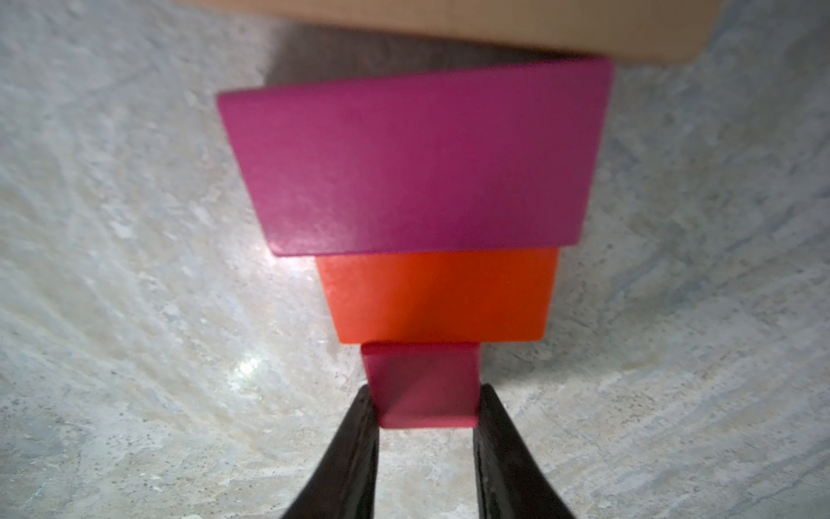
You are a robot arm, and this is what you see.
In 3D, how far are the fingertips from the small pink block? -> about 21 mm
